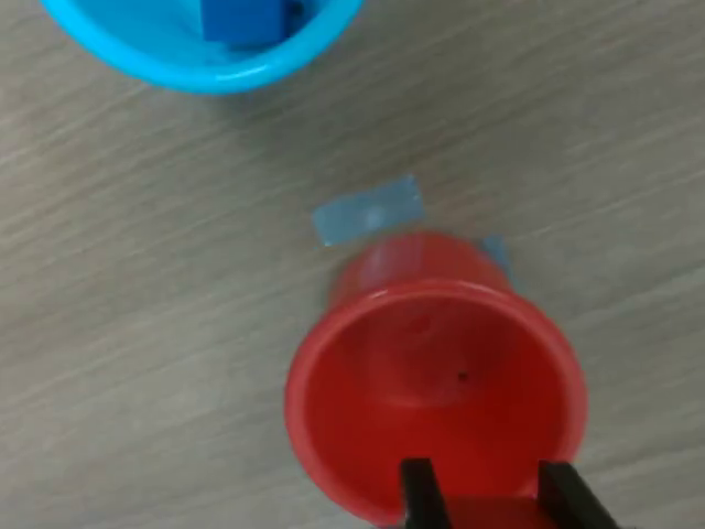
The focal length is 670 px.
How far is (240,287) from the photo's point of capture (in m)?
0.285

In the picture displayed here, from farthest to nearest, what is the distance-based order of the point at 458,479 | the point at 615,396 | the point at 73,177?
the point at 615,396 → the point at 73,177 → the point at 458,479

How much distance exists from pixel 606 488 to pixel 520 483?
107 millimetres

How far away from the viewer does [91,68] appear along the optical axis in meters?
0.255

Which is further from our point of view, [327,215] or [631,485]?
[631,485]

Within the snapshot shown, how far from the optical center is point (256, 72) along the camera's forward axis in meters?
0.179

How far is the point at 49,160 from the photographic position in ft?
0.880

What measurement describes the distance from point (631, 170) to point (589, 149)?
0.019 m

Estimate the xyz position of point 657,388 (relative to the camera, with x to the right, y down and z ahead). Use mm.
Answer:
(132, 53, 293)

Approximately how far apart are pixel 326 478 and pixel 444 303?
0.090 m

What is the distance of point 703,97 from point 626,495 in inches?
7.05

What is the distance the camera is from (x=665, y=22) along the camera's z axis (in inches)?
9.53

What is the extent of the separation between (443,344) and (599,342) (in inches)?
2.59

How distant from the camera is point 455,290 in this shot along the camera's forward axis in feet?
0.661

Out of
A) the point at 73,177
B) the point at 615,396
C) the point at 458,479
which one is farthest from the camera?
the point at 615,396

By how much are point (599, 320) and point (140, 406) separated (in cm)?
20.5

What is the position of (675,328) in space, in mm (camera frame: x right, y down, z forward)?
(135, 26, 283)

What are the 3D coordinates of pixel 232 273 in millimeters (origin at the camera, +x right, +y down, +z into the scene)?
(-50, 3, 282)

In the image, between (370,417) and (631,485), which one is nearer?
(370,417)

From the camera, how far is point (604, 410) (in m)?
0.298

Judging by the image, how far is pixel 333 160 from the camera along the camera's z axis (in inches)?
10.39

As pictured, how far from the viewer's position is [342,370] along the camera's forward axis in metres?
0.277

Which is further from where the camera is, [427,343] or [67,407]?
[67,407]
